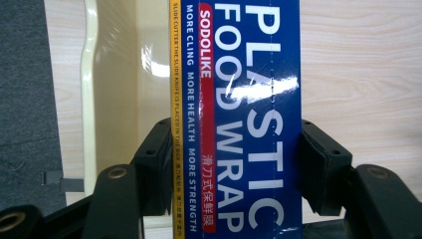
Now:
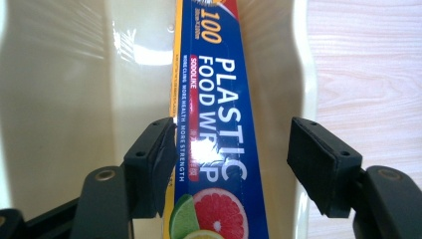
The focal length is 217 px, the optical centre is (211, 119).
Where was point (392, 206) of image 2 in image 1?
on the gripper
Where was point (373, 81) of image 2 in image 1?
[342, 83]
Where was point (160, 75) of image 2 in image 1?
hidden
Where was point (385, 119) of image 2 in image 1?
[353, 114]
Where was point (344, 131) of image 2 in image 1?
[320, 124]
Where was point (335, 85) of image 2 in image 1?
[311, 86]
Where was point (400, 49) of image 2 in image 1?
[362, 59]
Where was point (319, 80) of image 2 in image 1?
hidden
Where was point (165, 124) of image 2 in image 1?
on the gripper
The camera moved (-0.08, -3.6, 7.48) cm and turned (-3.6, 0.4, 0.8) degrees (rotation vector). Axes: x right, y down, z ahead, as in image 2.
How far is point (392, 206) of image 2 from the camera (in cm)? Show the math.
Match in image 1: it moves with the camera, so can't triangulate
Depth ≈ 5.3 cm
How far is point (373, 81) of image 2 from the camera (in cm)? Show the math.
Match in image 1: (342, 83)
Lens distortion: small
With the camera's turn undone = (342, 83) rotated by (3.6, -0.4, -0.8) degrees = (341, 67)
Shift in x = 341 - 373 = -32 px
Pixels from centre = 341 - 211 = 130 px
Depth = (focal length · move right - pixels from centre · move ahead) / shift = (217 · (-0.08) - 130 · 7.48) / (-32) = (-17.36 - 972.4) / (-32) = -989.76 / (-32) = 30.9 cm
